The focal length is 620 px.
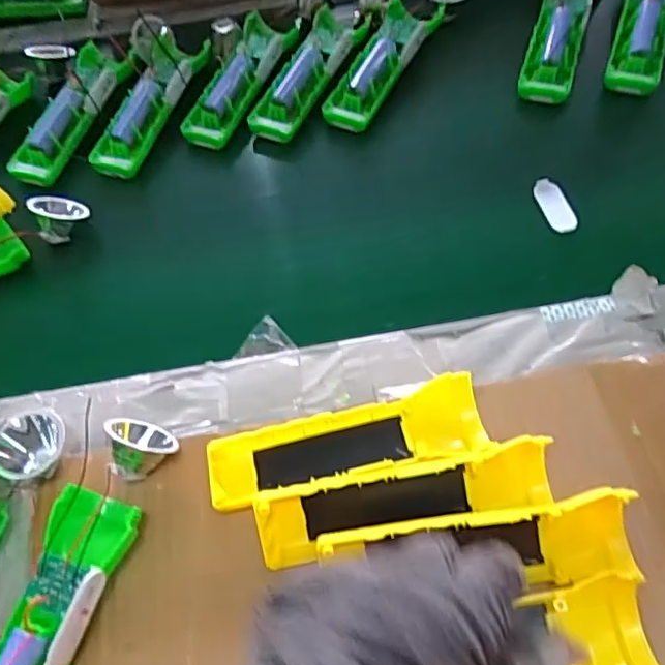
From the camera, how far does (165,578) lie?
13.59 inches

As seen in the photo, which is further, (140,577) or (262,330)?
(262,330)

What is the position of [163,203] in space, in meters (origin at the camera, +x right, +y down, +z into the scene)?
(-0.150, -0.115, 0.554)

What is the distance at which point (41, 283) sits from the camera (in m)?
0.52

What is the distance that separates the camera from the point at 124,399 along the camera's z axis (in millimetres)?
411

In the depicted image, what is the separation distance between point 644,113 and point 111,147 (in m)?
0.47

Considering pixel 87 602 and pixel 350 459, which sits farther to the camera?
pixel 350 459

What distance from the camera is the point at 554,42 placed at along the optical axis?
0.56 metres

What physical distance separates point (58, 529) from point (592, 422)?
1.034ft

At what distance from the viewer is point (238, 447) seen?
372mm

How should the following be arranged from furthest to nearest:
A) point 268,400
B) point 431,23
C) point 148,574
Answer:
point 431,23 > point 268,400 > point 148,574

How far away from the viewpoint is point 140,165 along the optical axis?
1.764 ft

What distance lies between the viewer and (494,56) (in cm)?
60.4

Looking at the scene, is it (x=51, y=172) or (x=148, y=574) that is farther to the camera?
(x=51, y=172)

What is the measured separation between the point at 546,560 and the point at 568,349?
145 mm

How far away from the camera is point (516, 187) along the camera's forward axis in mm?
569

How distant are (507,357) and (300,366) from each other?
0.14m

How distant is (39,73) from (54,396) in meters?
0.36

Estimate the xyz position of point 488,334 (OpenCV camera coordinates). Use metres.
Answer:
(0.105, 0.002, 0.423)

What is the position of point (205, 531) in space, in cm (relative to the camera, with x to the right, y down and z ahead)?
(-7.4, 11.6, 36.0)

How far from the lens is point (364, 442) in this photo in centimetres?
37.3

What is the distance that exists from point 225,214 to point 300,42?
175 mm

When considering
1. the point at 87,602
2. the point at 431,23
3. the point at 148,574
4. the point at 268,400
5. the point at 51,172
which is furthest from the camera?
the point at 431,23
